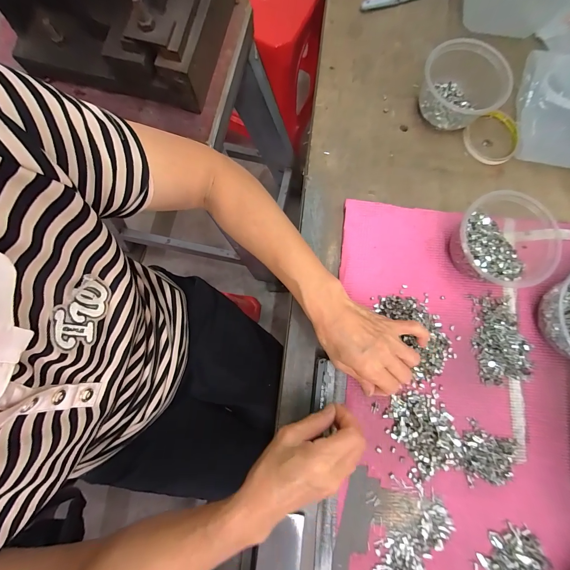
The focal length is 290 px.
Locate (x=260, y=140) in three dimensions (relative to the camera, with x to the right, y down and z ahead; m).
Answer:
(-0.074, -0.444, 0.880)

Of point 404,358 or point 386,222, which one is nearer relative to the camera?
point 404,358

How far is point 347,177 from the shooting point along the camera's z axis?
422 millimetres

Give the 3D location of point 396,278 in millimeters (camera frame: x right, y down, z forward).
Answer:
(149, -9, 384)

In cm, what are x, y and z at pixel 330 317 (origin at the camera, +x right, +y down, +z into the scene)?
(4.9, 3.4, 30.7)

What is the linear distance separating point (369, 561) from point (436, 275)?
34.6 centimetres

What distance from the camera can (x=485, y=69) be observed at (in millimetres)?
394

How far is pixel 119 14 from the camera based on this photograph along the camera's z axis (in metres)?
0.391

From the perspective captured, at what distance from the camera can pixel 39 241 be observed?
0.643 feet

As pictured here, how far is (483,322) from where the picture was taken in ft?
1.226

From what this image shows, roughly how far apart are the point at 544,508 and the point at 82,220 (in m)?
0.562

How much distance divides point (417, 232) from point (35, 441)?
1.503 feet

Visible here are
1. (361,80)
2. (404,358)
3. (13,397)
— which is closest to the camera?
(13,397)

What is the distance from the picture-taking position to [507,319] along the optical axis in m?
0.373

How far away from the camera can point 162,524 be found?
285 mm

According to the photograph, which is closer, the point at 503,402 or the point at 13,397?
the point at 13,397

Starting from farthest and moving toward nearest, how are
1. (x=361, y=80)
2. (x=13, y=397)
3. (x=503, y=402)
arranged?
(x=361, y=80) > (x=503, y=402) > (x=13, y=397)

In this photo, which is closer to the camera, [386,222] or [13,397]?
[13,397]

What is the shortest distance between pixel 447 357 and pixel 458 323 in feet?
0.157

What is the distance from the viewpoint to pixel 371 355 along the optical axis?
29.5 cm

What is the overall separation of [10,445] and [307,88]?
1355 millimetres

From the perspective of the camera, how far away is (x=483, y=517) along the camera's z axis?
0.334 m

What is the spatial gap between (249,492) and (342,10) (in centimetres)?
67.8
